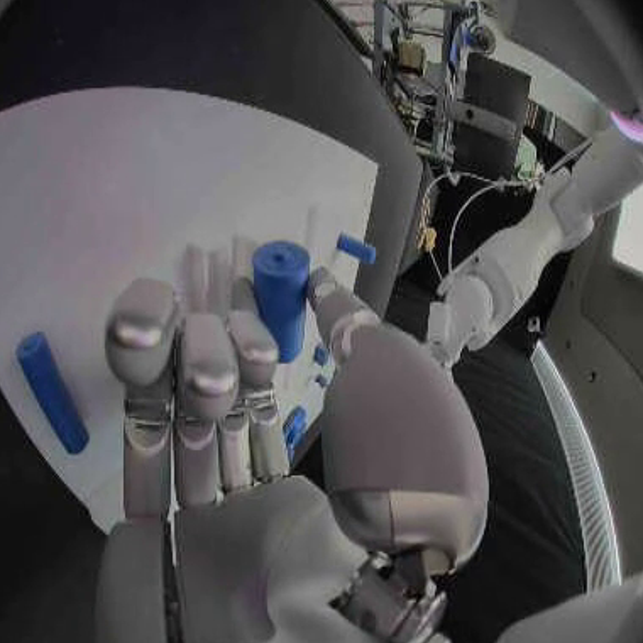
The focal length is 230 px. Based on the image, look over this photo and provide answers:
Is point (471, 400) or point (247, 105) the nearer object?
point (247, 105)

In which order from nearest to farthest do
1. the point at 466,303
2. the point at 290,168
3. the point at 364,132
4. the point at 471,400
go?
the point at 290,168 < the point at 364,132 < the point at 466,303 < the point at 471,400

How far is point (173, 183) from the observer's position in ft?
0.296

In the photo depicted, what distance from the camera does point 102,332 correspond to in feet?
0.254

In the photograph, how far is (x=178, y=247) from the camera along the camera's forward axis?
0.341 ft

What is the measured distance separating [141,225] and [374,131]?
28.7 centimetres

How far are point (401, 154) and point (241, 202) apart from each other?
1.247ft

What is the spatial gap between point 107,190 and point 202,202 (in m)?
0.051

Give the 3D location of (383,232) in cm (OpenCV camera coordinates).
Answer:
(11.8, -13.5, 41.7)

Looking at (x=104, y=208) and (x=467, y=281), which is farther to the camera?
(x=467, y=281)

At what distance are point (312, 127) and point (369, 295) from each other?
1.096 feet

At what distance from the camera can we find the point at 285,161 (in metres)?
0.151

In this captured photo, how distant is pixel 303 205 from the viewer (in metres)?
0.185

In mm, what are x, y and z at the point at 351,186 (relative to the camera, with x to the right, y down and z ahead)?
(37, -125, 250)

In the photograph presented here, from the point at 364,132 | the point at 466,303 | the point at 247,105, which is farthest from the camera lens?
the point at 466,303

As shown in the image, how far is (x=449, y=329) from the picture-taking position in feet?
1.182

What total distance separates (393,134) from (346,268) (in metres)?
0.203

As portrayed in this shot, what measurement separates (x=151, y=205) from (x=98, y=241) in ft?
0.093

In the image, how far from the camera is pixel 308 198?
0.189m

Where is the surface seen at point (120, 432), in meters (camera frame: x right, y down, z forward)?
(-0.122, 0.053, 0.096)

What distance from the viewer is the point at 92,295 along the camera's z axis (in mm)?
69

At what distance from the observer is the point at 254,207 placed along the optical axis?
0.142 metres

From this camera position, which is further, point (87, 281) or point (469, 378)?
point (469, 378)
